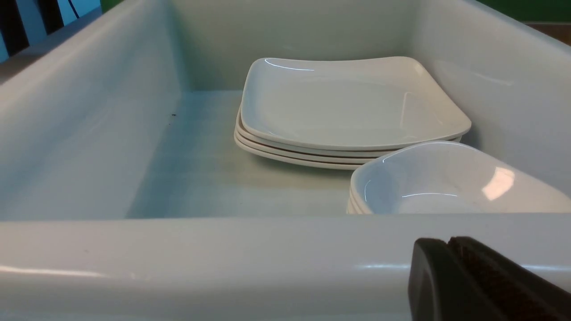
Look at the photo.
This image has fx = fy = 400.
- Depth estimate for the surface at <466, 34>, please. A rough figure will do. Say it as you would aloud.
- Forty-three centimetres
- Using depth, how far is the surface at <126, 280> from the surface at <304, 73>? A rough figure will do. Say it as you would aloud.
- Forty-five centimetres
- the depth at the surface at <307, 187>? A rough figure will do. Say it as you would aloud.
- Forty centimetres
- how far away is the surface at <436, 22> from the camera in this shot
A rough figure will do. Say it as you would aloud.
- Fifty-one centimetres
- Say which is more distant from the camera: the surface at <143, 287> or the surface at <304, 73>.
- The surface at <304, 73>
